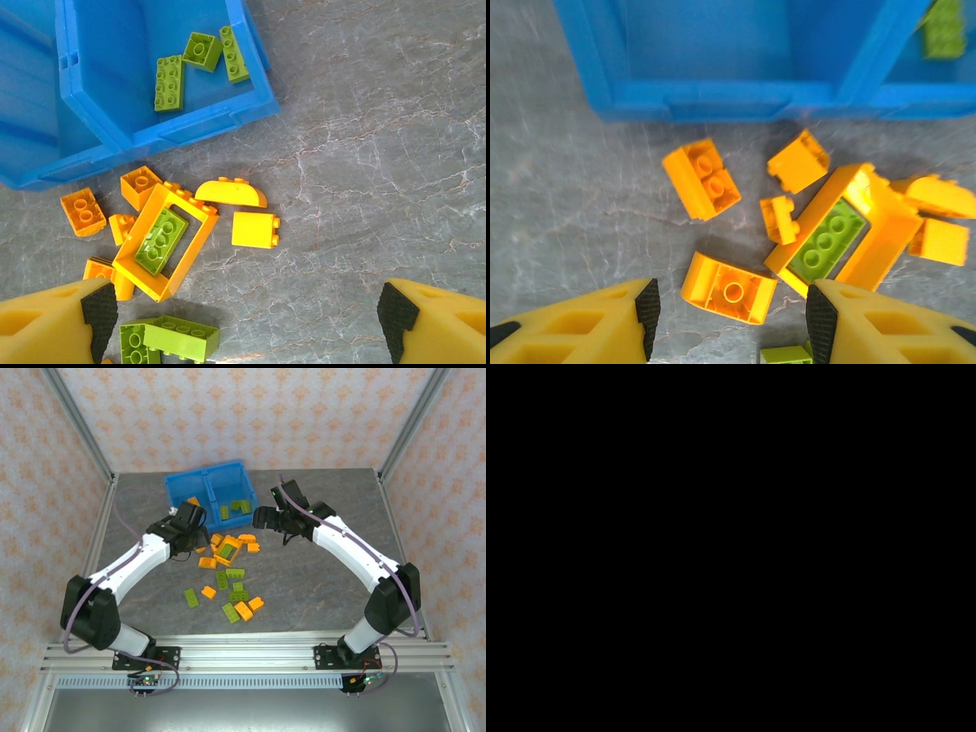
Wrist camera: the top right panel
### How far is the blue bin at (725, 99) from where the fingertips are?
Roughly 112 mm.

### How far is the green brick at (828, 239) from where the fingertips are?
Roughly 150 mm.

